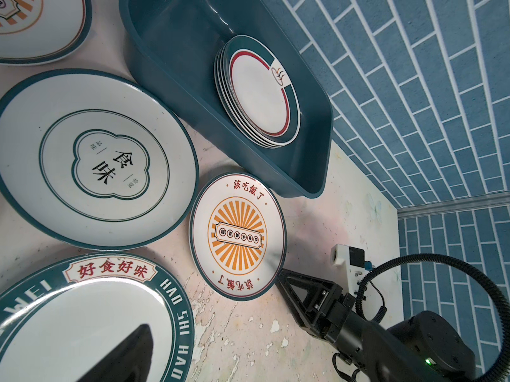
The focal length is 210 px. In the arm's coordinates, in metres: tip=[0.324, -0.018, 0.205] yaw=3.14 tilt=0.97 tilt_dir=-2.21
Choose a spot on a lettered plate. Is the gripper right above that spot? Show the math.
Lettered plate: pixel (237, 226)
Spot straight below the gripper: (136, 296)
Error right in the picture ≈ 0.132 m
Error up in the picture ≈ 0.086 m
Picture right, in the arm's axes = (cos(yaw), sin(yaw)) = (cos(3.14), sin(3.14)) = (-1.000, 0.002)
Picture up, in the arm's axes = (-sin(yaw), cos(yaw)) = (-0.002, -1.000)
Move = error right × picture right + error up × picture up = 0.132 × (-1.000, 0.002) + 0.086 × (-0.002, -1.000) = (-0.132, -0.086) m
Target = tip + move = (0.324, -0.018) + (-0.132, -0.086) = (0.192, -0.104) m
Distance to move = √((-0.132)² + (-0.086)²) = 0.158 m
Lined up (within 0.02 m)? 0.158 ≥ 0.02, so no
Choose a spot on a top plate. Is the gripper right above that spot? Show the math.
Top plate: pixel (91, 150)
Spot straight below the gripper: (136, 296)
Error right in the picture ≈ -0.062 m
Error up in the picture ≈ 0.142 m
Picture right, in the arm's axes = (cos(yaw), sin(yaw)) = (cos(3.14), sin(3.14)) = (-1.000, 0.002)
Picture up, in the arm's axes = (-sin(yaw), cos(yaw)) = (-0.002, -1.000)
Move = error right × picture right + error up × picture up = -0.062 × (-1.000, 0.002) + 0.142 × (-0.002, -1.000) = (0.062, -0.142) m
Target = tip + move = (0.324, -0.018) + (0.062, -0.142) = (0.386, -0.160) m
Distance to move = √(0.062² + (-0.142)²) = 0.155 m
Lined up (within 0.02 m)? 0.155 ≥ 0.02, so no
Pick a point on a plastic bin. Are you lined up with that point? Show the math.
Plastic bin: pixel (178, 32)
Spot straight below the gripper: (136, 296)
Error right in the picture ≈ 0.010 m
Error up in the picture ≈ 0.346 m
Picture right, in the arm's axes = (cos(yaw), sin(yaw)) = (cos(3.14), sin(3.14)) = (-1.000, 0.002)
Picture up, in the arm's axes = (-sin(yaw), cos(yaw)) = (-0.002, -1.000)
Move = error right × picture right + error up × picture up = 0.010 × (-1.000, 0.002) + 0.346 × (-0.002, -1.000) = (-0.011, -0.346) m
Target = tip + move = (0.324, -0.018) + (-0.011, -0.346) = (0.313, -0.364) m
Distance to move = √((-0.011)² + (-0.346)²) = 0.346 m
Lined up (within 0.02 m)? 0.346 ≥ 0.02, so no
